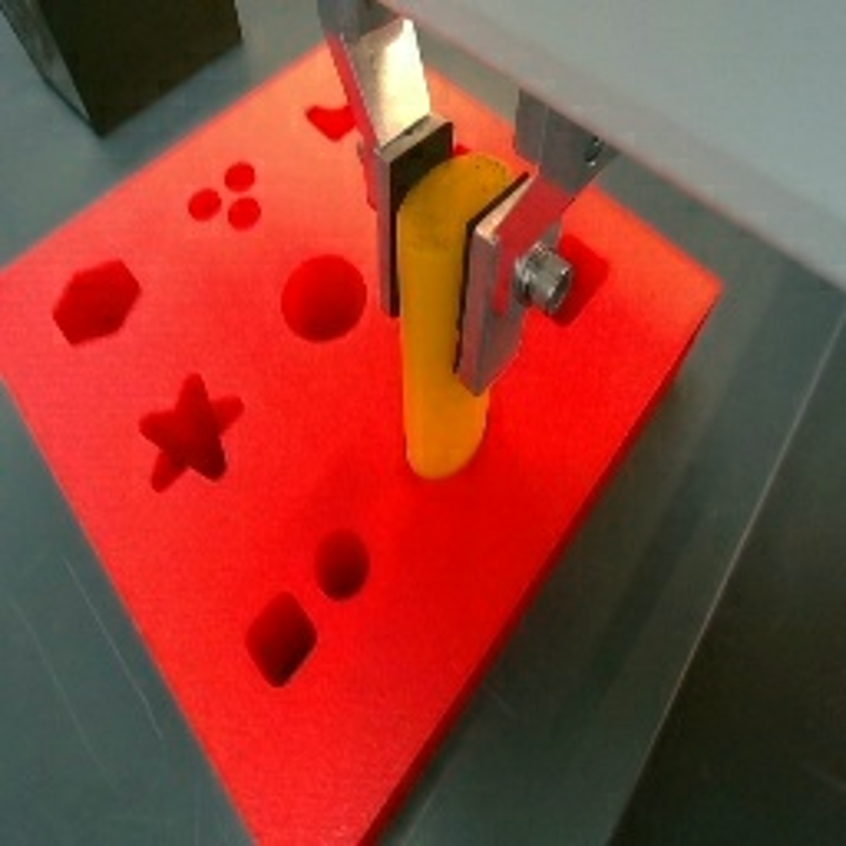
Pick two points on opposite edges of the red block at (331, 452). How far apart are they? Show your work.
Actual size ≈ 23.7 cm
Edges: (27, 255), (538, 586)
Apparent size = √((538 − 27)² + (586 − 255)²) = 609 px
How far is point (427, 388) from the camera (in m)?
0.15
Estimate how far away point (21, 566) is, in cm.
22.1
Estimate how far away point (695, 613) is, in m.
0.21
